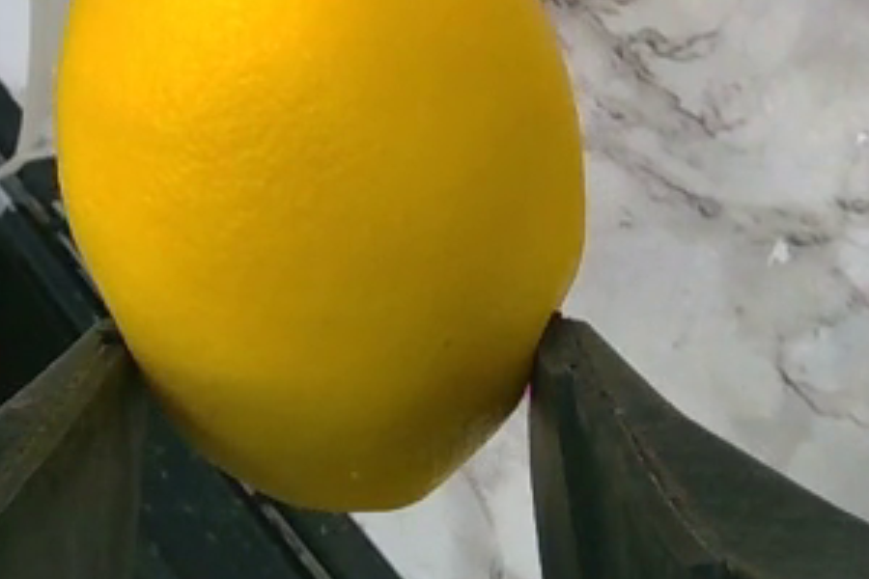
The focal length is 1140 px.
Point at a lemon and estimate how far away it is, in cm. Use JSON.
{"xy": [320, 128], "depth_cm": 11.2}
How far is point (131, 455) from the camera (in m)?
0.112
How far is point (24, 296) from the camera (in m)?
0.500
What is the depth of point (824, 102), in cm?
36.5
